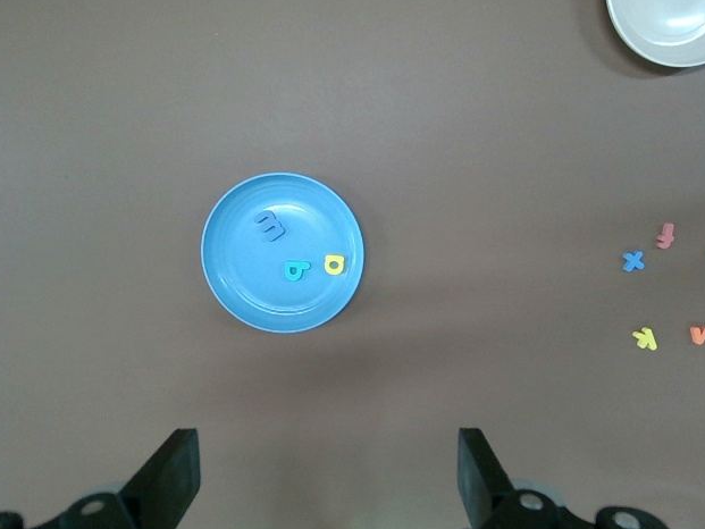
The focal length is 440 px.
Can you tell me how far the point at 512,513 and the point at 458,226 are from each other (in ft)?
1.58

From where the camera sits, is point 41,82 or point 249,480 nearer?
point 41,82

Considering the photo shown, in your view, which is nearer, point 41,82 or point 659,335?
point 41,82

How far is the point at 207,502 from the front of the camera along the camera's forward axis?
0.62 metres

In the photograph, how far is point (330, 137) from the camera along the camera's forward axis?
1.771 feet

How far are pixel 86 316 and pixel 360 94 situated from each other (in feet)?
1.47

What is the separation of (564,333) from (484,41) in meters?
0.39

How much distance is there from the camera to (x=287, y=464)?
611 mm

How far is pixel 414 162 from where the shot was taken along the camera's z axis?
1.791ft

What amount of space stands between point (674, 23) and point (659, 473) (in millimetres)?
602

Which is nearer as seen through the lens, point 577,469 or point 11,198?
point 11,198

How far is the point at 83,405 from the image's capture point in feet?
1.94

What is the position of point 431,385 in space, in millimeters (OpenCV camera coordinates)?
(108, 165, 595)

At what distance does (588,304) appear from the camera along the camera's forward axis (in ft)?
1.90

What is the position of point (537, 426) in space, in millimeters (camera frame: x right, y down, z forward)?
(260, 227, 607)

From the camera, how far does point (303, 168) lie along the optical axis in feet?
1.79

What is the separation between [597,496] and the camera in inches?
24.70

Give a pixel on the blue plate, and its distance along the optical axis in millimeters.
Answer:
(246,284), 560 millimeters
